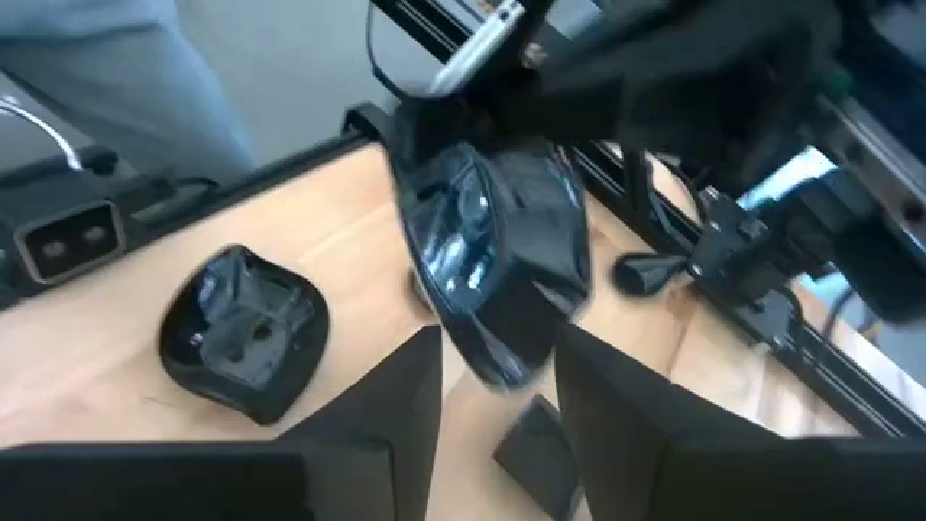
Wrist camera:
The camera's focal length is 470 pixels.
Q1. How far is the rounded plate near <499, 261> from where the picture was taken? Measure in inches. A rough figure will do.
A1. Around 5 inches

